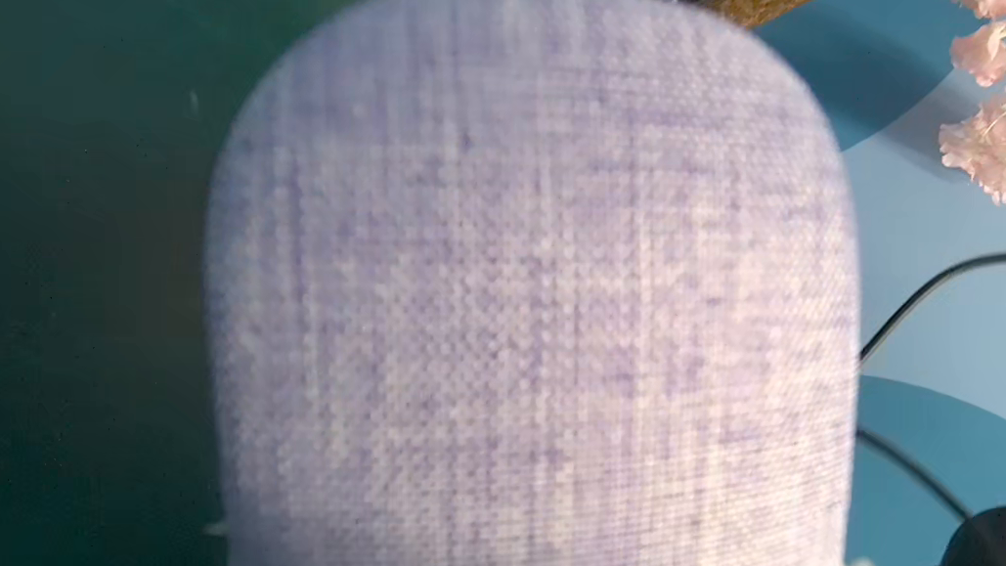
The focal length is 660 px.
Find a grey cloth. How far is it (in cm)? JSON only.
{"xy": [538, 290], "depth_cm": 5.6}
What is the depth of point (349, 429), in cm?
5.6
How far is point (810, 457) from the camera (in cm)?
6.6
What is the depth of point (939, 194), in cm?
60.3
